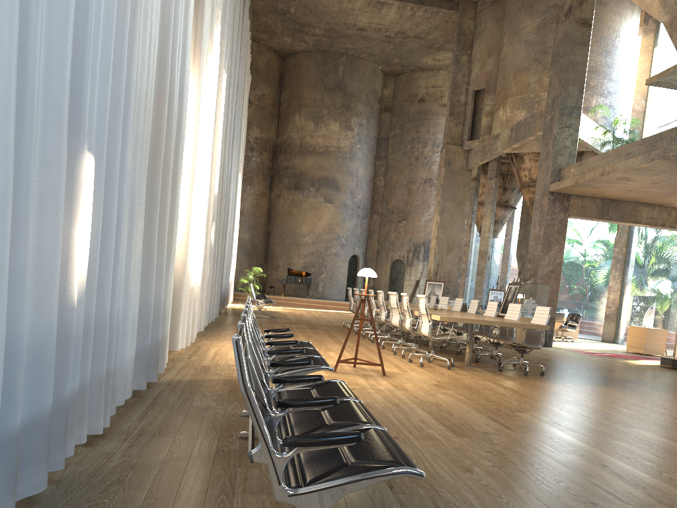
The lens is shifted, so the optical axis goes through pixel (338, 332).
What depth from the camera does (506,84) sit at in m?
18.5

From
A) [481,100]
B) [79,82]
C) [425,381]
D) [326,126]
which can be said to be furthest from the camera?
[326,126]

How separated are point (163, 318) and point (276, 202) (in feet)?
76.6

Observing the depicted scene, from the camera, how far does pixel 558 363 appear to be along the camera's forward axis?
35.3ft

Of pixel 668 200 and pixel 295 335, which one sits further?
pixel 668 200

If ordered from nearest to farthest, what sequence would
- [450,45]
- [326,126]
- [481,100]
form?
[481,100]
[450,45]
[326,126]

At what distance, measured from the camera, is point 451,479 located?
130 inches

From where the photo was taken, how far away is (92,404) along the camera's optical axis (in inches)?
125

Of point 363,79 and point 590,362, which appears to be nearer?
point 590,362

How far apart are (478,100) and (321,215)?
8.53 metres

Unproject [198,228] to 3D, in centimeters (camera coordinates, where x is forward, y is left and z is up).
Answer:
(742, 179, 133)

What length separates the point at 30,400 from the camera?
225 centimetres

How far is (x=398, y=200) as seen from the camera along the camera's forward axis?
28.3 m

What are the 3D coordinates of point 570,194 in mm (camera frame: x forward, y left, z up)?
(14480, -5792, 3433)

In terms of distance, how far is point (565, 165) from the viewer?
1439cm

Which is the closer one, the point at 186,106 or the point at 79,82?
the point at 79,82

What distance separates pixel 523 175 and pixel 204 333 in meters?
13.2

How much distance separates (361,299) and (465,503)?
4374 millimetres

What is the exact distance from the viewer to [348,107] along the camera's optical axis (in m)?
26.8

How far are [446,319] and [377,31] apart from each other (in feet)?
65.9

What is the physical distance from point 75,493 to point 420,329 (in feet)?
21.7

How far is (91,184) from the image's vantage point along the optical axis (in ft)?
8.96

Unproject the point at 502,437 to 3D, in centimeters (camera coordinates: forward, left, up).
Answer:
(445, -126, -80)
